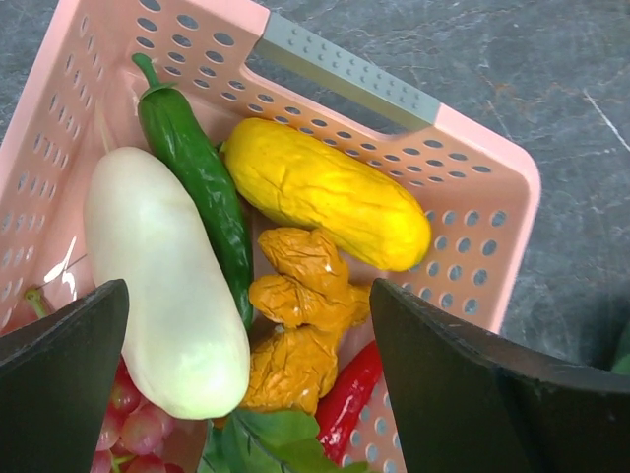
how far r the fingers from the basket near [480, 177] Answer: approx 13.3 cm
